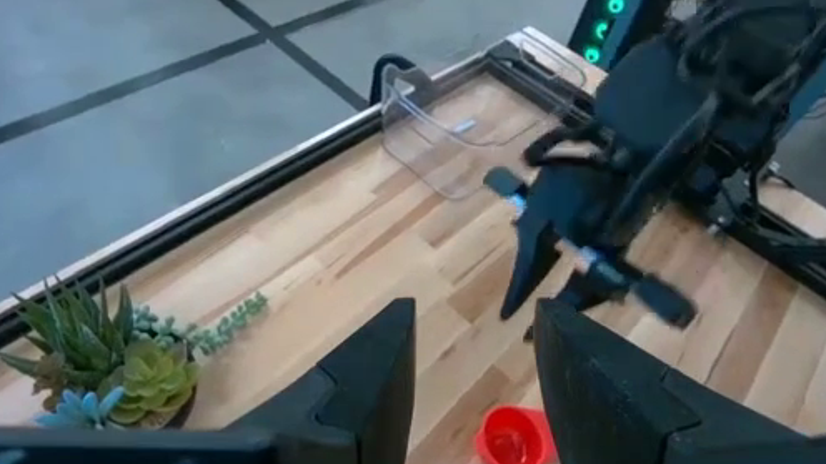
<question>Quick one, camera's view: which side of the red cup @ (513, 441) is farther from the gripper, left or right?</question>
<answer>right</answer>
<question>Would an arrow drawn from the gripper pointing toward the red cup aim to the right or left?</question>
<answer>right</answer>
